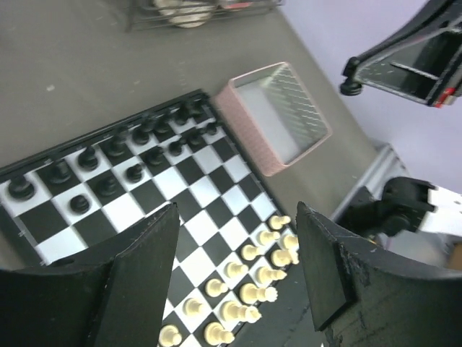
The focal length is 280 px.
Question: On which side of the black pawn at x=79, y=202, left or right as the camera sees it, should a brace go so it doesn't tip when the gripper pushes it sideways?
Answer: Left.

Question: To bring the black pawn and the gripper together by moving only the black pawn, which way should it go in the camera view: right or left?
Answer: Right.

